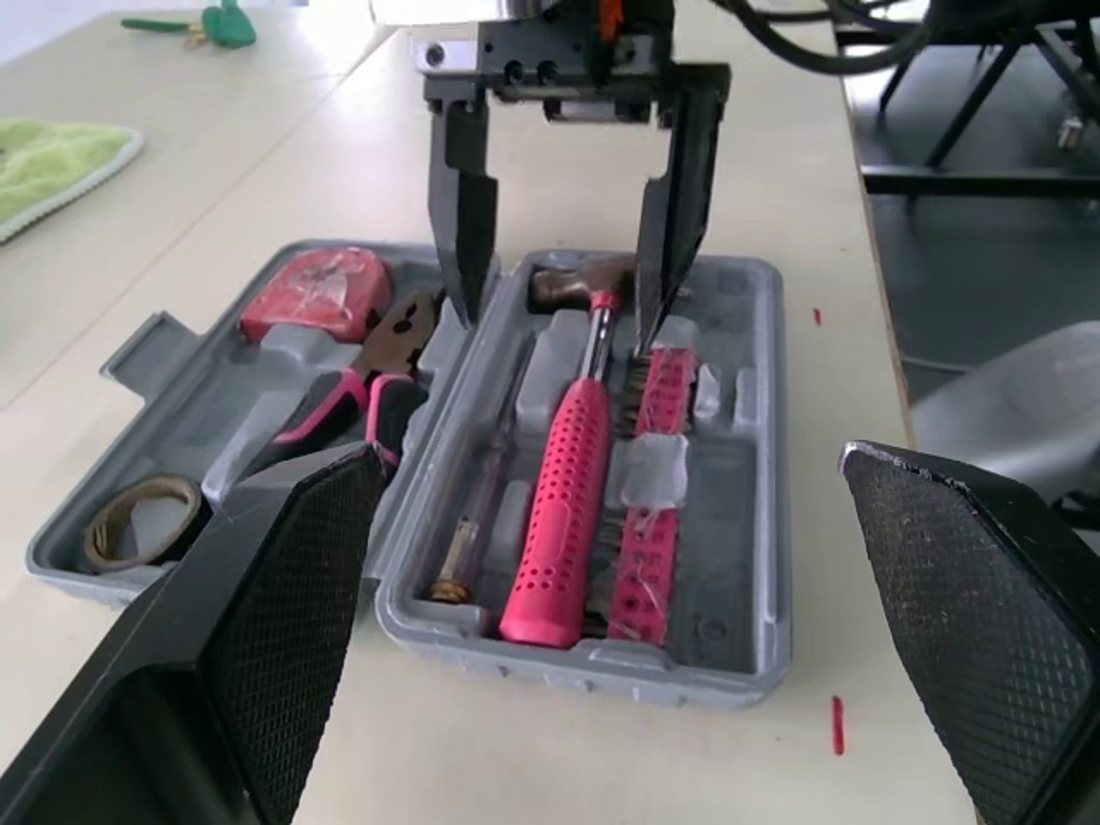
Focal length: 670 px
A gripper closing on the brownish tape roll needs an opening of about 4.2 cm.
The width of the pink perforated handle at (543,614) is 2.1 cm.
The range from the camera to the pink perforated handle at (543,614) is 18.9 cm.
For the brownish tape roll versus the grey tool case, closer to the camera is the brownish tape roll.
